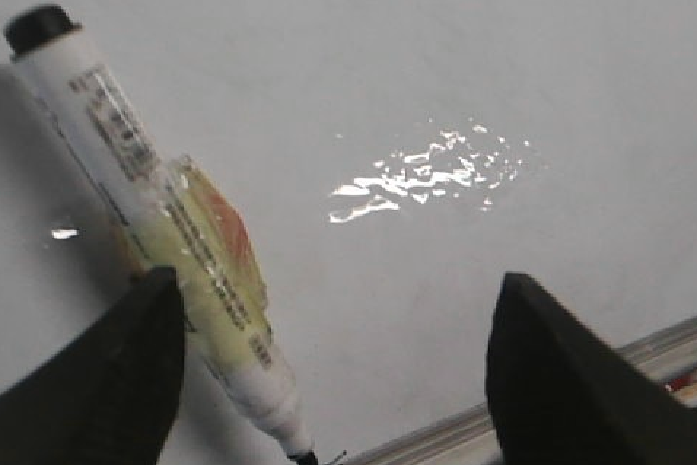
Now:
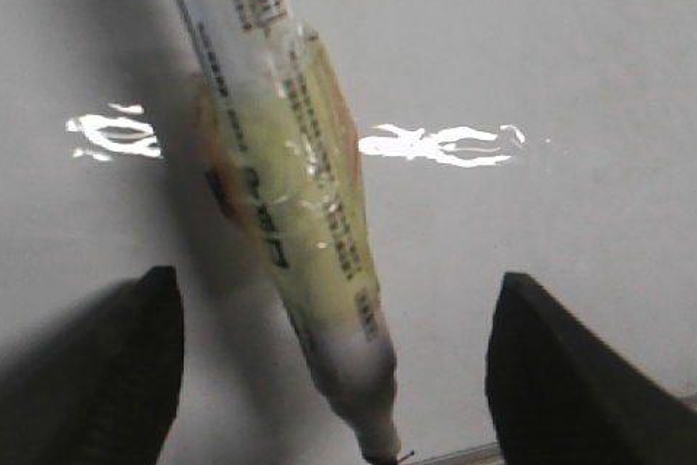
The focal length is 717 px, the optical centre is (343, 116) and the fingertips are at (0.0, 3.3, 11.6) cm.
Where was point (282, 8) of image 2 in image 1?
[155, 158]
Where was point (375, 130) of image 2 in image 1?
[261, 212]
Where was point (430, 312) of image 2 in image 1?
[337, 340]
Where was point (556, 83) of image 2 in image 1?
[405, 142]
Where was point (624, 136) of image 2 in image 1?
[474, 167]
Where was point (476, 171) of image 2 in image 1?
[353, 222]
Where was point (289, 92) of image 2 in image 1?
[171, 213]
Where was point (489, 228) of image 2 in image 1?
[374, 264]
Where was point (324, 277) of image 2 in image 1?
[223, 333]
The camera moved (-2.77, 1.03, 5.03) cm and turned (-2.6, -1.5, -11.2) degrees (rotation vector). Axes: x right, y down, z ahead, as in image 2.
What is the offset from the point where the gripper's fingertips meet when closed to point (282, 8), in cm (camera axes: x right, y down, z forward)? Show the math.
Same point in image 1: (155, 158)
Lens distortion: small
Corrected for the turn = (155, 158) rotated by (2.6, 1.5, 11.2) degrees = (174, 90)
Shift in x = 174 - 282 = -108 px
Pixels from centre = 174 - 343 = -169 px
Depth = (focal length * move right - pixels from centre * move ahead) / shift = (717 * (-2.77) - (-169) * 5.03) / (-108) = (-1986.09 - (-850.07)) / (-108) = -1136.02 / (-108) = 10.5 cm
Right of the camera = (x - centre x) * depth / focal length = (282 - 343) * 10.5 / 717 = -0.9 cm
Down from the camera = (y - centre y) * depth / focal length = (8 - 116) * 10.5 / 717 = -1.6 cm
From the fingertips = (right, down, depth) - fingertips = (-0.9, -1.6, 10.5) - (0.0, 3.3, 11.6) = (-0.9, -4.9, -1.1) cm
Between the fingers? no
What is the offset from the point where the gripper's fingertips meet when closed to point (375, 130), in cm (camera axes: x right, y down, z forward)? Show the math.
Same point in image 1: (261, 212)
Lens distortion: small
Corrected for the turn = (261, 212) rotated by (2.6, 1.5, 11.2) degrees = (266, 163)
Shift in x = 266 - 375 = -109 px
Pixels from centre = 266 - 343 = -77 px
Depth = (focal length * move right - pixels from centre * move ahead) / shift = (717 * (-2.77) - (-77) * 5.03) / (-109) = (-1986.09 - (-387.31)) / (-109) = -1598.78 / (-109) = 14.7 cm
Right of the camera = (x - centre x) * depth / focal length = (375 - 343) * 14.7 / 717 = 0.7 cm
Down from the camera = (y - centre y) * depth / focal length = (130 - 116) * 14.7 / 717 = 0.3 cm
From the fingertips = (right, down, depth) - fingertips = (0.7, 0.3, 14.7) - (0.0, 3.3, 11.6) = (0.7, -3.0, 3.1) cm
Between the fingers? no
